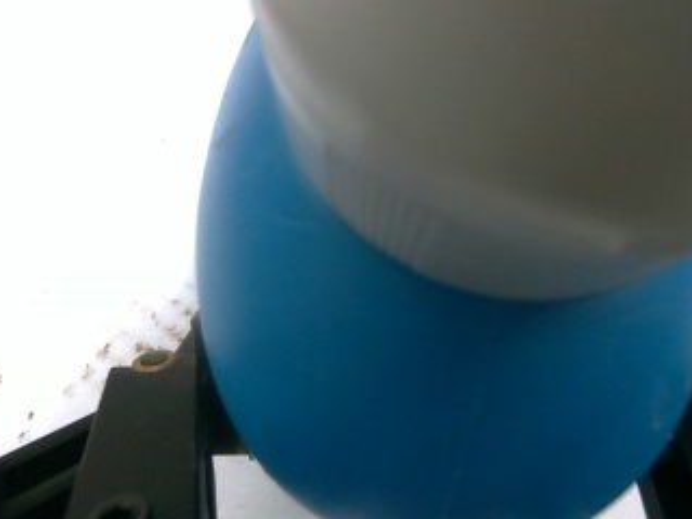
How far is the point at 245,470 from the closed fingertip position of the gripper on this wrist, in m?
0.118

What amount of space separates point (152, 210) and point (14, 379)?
0.090m

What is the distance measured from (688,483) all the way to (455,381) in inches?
1.46

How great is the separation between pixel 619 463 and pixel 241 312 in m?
0.056

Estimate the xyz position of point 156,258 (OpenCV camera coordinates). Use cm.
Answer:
(-8.5, 0.0, 21.2)

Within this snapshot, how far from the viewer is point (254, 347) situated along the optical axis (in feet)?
0.221

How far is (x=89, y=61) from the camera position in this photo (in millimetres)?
241

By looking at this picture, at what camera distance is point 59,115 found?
0.232m

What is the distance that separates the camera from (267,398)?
6.8 centimetres

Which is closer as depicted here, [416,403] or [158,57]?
[416,403]

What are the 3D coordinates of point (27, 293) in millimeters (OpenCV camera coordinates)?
(-139, 15, 207)

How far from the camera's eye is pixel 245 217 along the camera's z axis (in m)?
0.066

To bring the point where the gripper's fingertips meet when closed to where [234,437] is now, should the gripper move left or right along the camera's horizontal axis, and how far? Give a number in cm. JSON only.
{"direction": "left", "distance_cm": 3.1}

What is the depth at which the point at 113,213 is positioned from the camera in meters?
0.218

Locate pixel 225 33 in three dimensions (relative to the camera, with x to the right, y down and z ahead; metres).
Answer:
(-0.063, -0.119, 0.247)

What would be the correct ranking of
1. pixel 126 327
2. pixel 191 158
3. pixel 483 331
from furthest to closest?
pixel 191 158, pixel 126 327, pixel 483 331

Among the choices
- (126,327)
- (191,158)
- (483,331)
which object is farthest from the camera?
(191,158)

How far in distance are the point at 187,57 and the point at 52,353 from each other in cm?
15.6

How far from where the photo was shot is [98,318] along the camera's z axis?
0.669ft

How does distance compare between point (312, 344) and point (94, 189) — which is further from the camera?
point (94, 189)

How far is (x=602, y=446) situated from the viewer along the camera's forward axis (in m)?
0.060

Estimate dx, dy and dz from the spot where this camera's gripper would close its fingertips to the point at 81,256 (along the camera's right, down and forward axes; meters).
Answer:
(-0.131, -0.009, 0.099)

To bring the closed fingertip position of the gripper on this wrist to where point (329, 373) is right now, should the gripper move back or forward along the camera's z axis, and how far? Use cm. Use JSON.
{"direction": "back", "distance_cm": 5.1}

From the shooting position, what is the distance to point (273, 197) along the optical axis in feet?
0.206

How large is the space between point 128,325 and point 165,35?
152 mm

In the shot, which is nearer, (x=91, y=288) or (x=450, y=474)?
(x=450, y=474)
